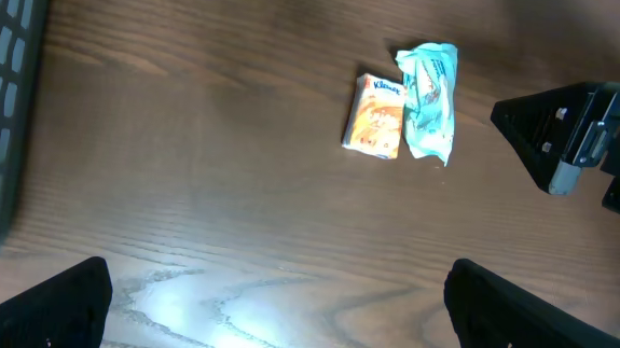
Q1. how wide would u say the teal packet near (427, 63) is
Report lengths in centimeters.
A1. Somewhere near 4.5 cm.

